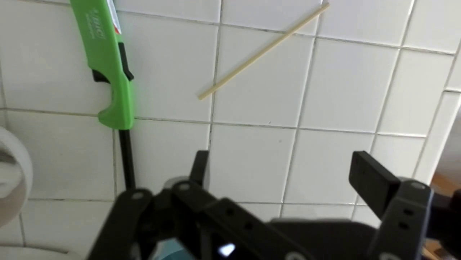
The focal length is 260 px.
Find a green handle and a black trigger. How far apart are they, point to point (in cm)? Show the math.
Green handle: at (95, 13), depth ≈ 23.6 cm
Black trigger: at (99, 78), depth ≈ 26.8 cm
Offset in the image plane ≈ 5.3 cm
Depth offset = 26.8 − 23.6 = 3.2 cm
Distance = √(offset in the image plane² + depth offset²) = √(5.3² + 3.2²) = 6.2 cm
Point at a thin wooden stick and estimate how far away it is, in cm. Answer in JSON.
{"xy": [215, 89], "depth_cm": 30.5}
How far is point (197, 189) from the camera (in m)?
0.114
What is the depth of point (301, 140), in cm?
34.2
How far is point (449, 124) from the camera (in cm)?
36.2
